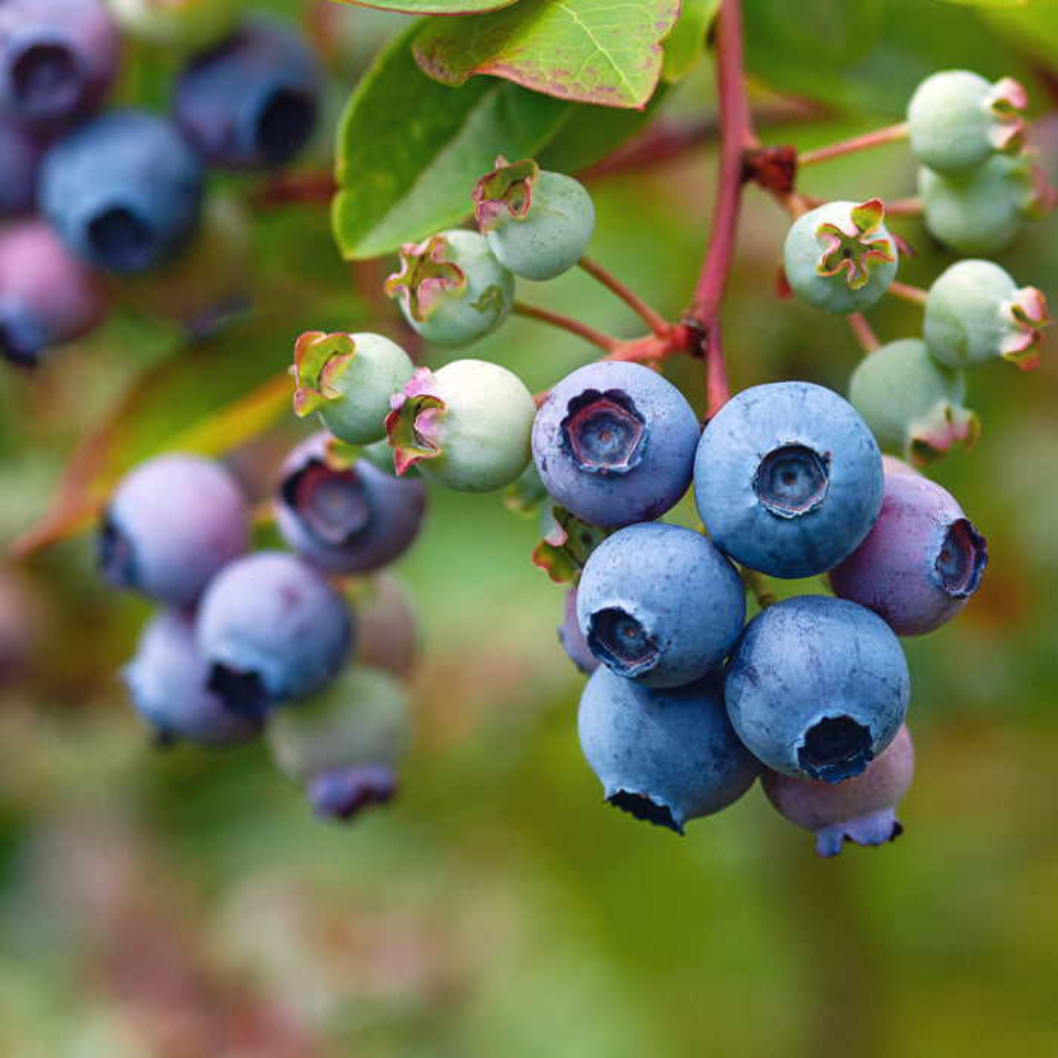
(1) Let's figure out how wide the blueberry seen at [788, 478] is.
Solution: 0.6 inches
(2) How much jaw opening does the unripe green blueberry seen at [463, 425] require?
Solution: 0.4 inches
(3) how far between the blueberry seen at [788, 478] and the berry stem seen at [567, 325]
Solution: 1.2 inches
